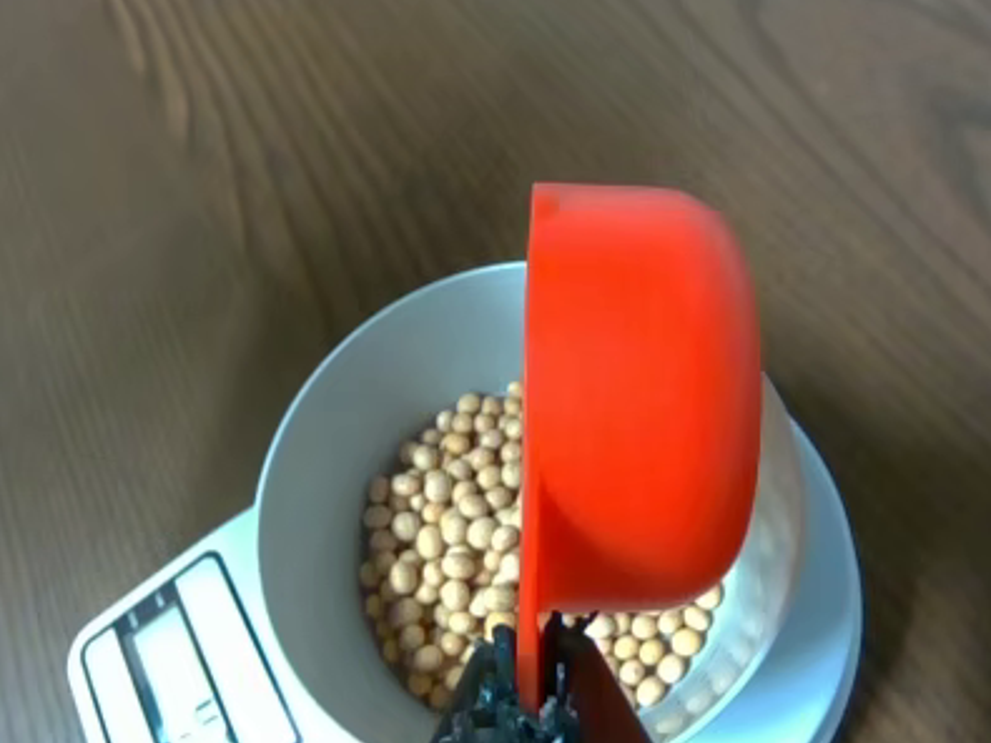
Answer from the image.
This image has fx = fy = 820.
Determine the physical width of the scoop. Give it in cm. -> 2.7
Let me know the length of the scoop. Give it in cm. -> 5.4
Give me the depth of the scoop. Give it in cm. -> 9.5
